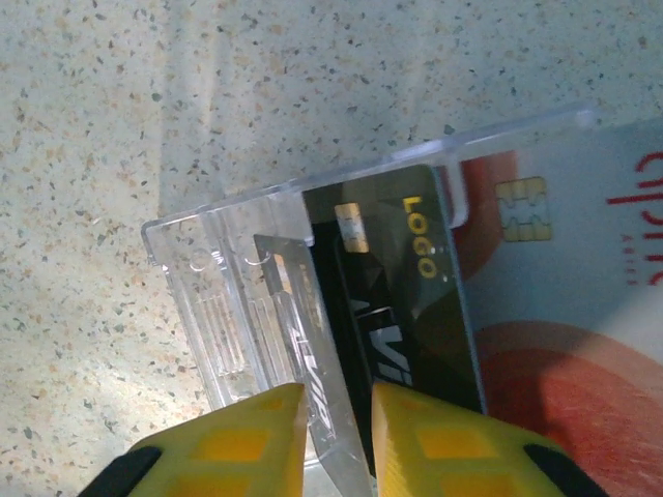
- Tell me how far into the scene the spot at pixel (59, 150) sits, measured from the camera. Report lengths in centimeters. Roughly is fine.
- 15 cm
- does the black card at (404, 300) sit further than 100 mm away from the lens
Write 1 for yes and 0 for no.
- 0
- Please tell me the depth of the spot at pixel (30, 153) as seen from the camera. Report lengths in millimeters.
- 147 mm
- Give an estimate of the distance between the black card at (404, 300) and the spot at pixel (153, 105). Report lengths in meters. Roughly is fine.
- 0.12 m
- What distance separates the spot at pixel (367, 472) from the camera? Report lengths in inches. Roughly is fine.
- 4 in
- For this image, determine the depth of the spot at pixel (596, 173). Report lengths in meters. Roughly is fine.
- 0.06 m
